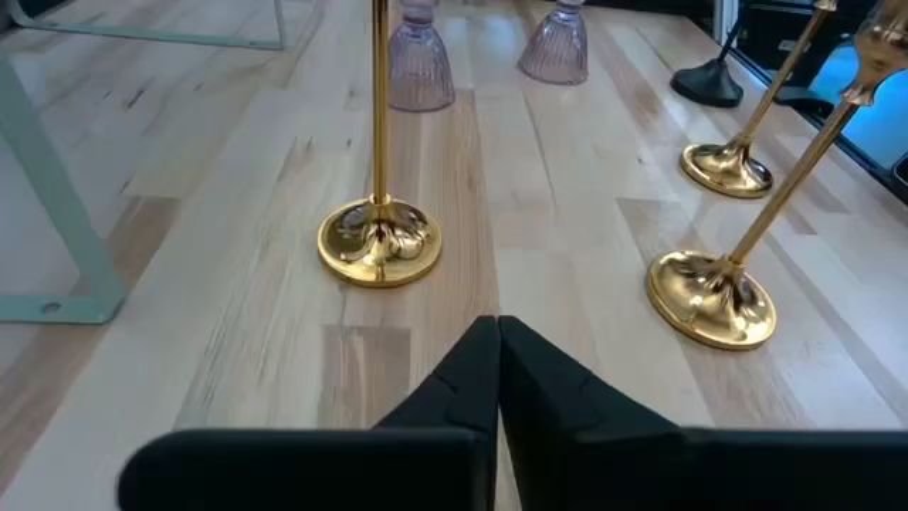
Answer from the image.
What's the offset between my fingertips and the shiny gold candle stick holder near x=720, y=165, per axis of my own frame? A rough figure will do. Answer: right by 19cm, up by 1cm, forward by 25cm
